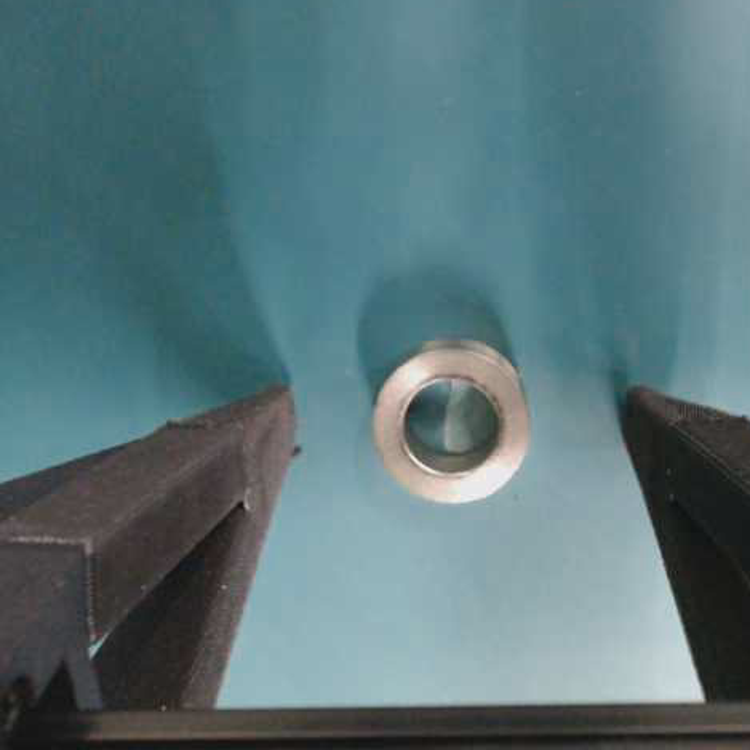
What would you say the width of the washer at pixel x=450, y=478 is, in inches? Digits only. 0.9
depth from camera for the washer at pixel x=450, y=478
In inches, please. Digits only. 5.8
